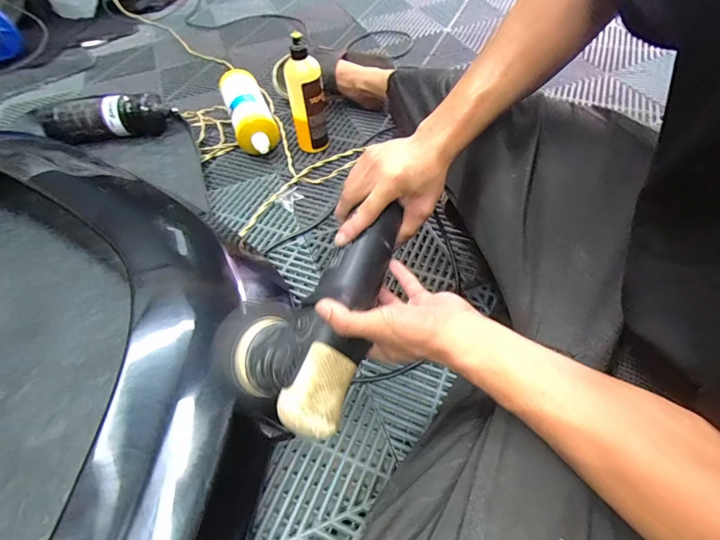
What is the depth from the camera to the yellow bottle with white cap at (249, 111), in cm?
81.9
